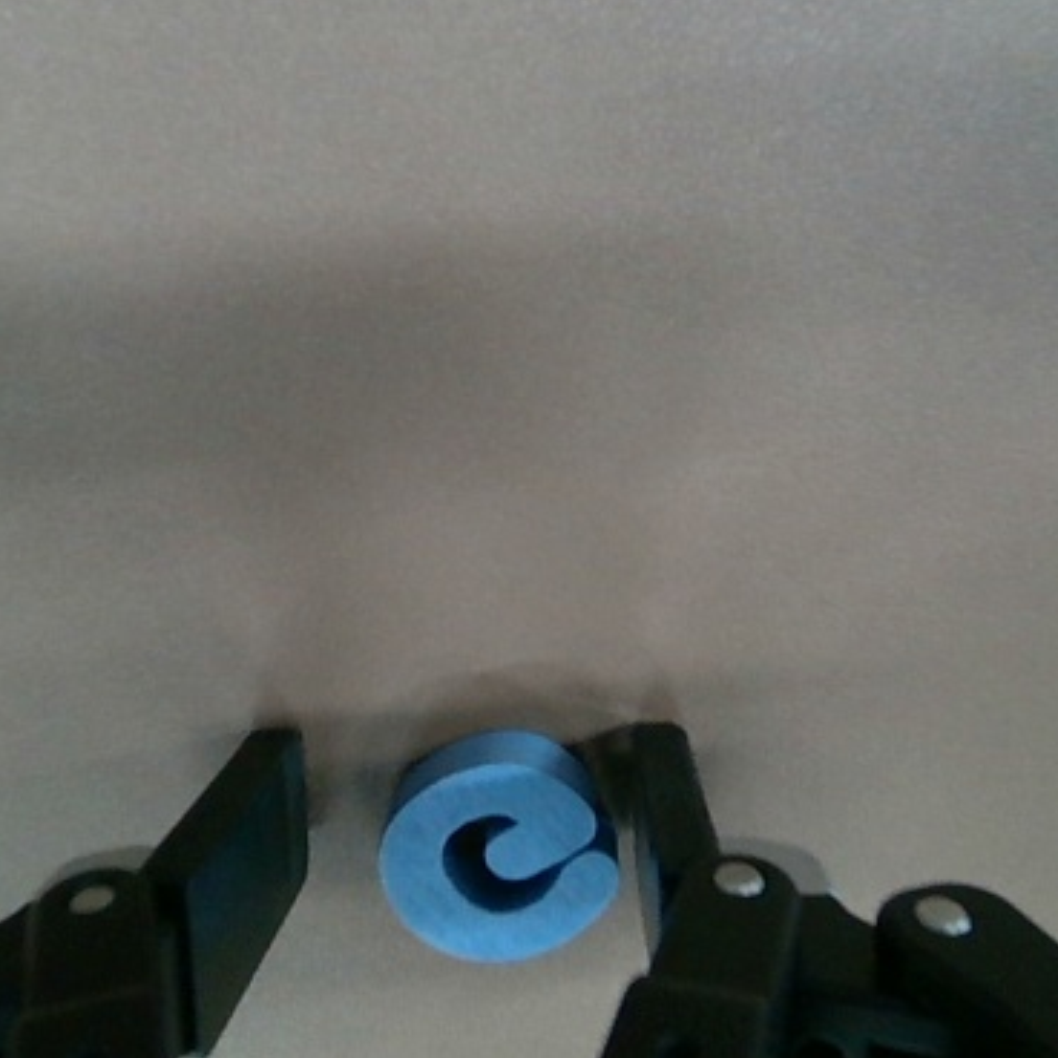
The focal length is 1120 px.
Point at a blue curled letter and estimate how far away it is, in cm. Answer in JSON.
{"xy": [498, 855], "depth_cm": 14.8}
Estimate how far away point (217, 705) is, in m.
0.150
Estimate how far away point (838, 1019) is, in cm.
10.2
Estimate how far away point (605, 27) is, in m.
0.129
